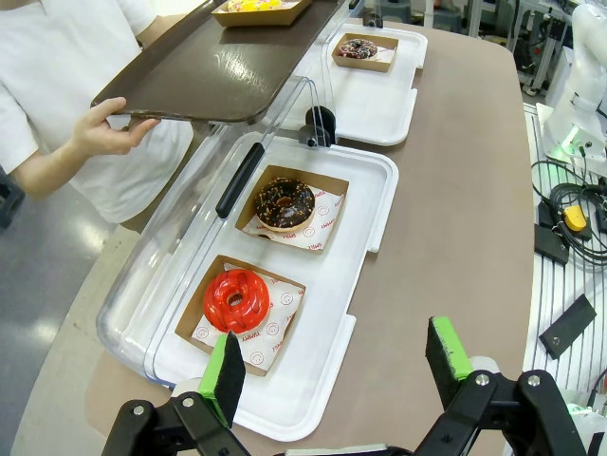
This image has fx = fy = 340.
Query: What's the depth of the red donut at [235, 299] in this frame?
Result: 45.3 cm
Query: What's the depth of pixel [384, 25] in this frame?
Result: 85.2 cm
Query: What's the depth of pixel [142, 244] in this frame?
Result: 33.1 cm
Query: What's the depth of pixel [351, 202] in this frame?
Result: 53.8 cm
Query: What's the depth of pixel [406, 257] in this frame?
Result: 48.9 cm
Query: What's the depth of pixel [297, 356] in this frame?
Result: 42.5 cm
